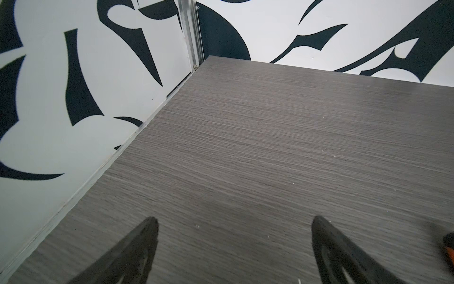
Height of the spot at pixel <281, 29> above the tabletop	75 mm
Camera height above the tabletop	176 mm
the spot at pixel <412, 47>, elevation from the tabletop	57 mm
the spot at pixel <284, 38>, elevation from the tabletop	58 mm
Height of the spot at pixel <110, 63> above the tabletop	81 mm
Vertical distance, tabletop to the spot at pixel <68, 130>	37 mm
